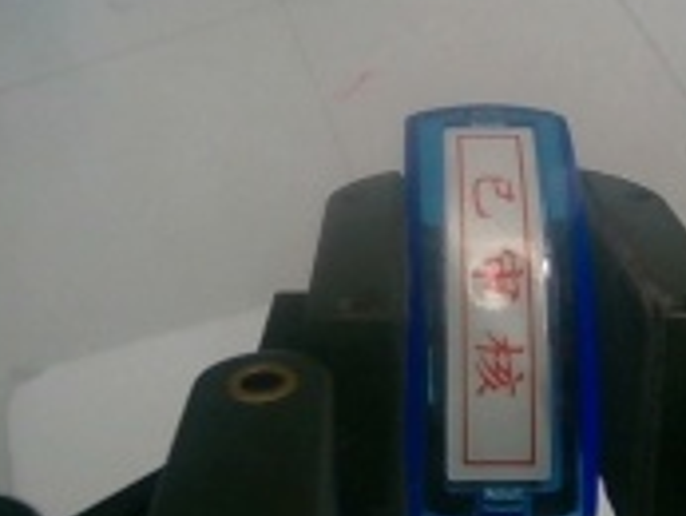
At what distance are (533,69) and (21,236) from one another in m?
0.145

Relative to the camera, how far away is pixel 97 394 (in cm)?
20.8

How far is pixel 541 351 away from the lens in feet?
0.261

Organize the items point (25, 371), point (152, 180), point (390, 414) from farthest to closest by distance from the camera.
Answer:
1. point (152, 180)
2. point (25, 371)
3. point (390, 414)

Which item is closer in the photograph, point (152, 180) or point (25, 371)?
point (25, 371)

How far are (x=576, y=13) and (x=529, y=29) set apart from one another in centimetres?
1.5

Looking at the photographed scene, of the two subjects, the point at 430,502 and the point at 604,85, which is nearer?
the point at 430,502

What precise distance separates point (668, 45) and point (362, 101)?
0.087 metres

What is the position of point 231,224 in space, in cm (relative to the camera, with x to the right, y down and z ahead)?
(-2.8, -0.9, 22.6)

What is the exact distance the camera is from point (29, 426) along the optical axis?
0.206 meters

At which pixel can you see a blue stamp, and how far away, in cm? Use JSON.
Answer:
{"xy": [497, 327], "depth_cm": 7.9}

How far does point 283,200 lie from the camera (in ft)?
0.745

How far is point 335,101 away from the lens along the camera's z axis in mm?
239

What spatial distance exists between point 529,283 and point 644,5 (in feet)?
0.619

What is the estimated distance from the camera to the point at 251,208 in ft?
0.747

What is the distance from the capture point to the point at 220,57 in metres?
0.253

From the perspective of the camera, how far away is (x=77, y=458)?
7.93 inches

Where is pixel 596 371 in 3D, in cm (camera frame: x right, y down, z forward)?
(2.4, 1.1, 8.1)
